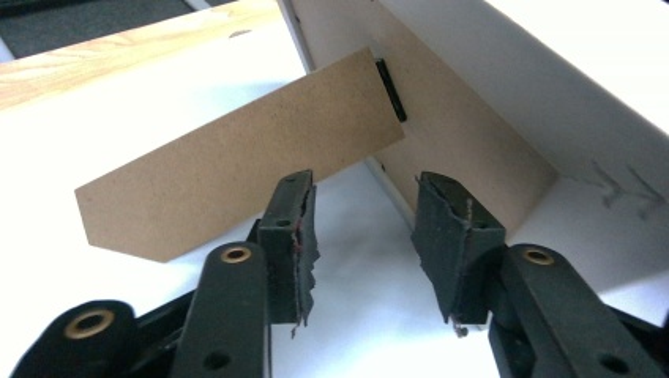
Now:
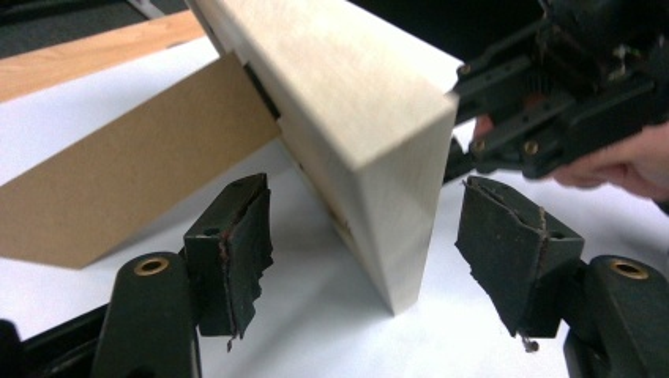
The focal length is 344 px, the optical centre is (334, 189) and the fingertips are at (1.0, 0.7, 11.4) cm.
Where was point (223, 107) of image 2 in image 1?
[346, 106]
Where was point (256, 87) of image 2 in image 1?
[386, 86]
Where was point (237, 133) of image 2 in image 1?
[357, 133]
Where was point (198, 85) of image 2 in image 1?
[322, 83]
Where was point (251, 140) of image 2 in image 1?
[370, 142]
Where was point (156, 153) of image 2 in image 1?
[264, 150]
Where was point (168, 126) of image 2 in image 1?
[282, 124]
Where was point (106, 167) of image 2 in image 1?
[209, 163]
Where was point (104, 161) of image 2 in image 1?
[209, 157]
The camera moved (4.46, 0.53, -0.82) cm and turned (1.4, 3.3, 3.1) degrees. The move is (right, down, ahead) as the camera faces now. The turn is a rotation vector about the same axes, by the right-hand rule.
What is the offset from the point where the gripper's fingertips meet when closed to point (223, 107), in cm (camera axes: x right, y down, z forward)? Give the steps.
In image 1: (346, 106)
Lens distortion: small
Without the rotation = (346, 106) rotated by (-1.4, -3.3, -3.1) degrees = (322, 115)
Disparity in x = 322 - 223 = 99 px
Pixels from centre = 322 - 334 = -12 px
Depth = (focal length * move right - pixels from centre * move ahead) / disparity = (344 * 4.46 - (-12) * (-0.82)) / 99 = (1534.24 - 9.84) / 99 = 1524.4 / 99 = 15.4 cm
Right of the camera = (x - centre x) * depth / focal length = (223 - 334) * 15.4 / 344 = -5.0 cm
Down from the camera = (y - centre y) * depth / focal length = (107 - 189) * 15.4 / 344 = -3.7 cm
Offset = (right, down, depth) - fingertips = (-5.0, -3.7, 15.4) - (1.0, 0.7, 11.4) = (-6.0, -4.4, 4.0) cm
Is that point where the fingertips would close? no
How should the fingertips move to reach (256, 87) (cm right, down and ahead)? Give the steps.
In image 1: (386, 86)
Lens distortion: small
Without the rotation = (386, 86) rotated by (-1.4, -3.3, -3.1) degrees = (360, 94)
Disparity in x = 360 - 256 = 104 px
Pixels from centre = 360 - 334 = 26 px
Depth = (focal length * move right - pixels from centre * move ahead) / disparity = (344 * 4.46 - 26 * (-0.82)) / 104 = (1534.24 - (-21.32)) / 104 = 1555.56 / 104 = 15.0 cm
Right of the camera = (x - centre x) * depth / focal length = (256 - 334) * 15.0 / 344 = -3.4 cm
Down from the camera = (y - centre y) * depth / focal length = (87 - 189) * 15.0 / 344 = -4.4 cm
Offset = (right, down, depth) - fingertips = (-3.4, -4.4, 15.0) - (1.0, 0.7, 11.4) = (-4.4, -5.1, 3.6) cm
Is that point where the fingertips would close? no
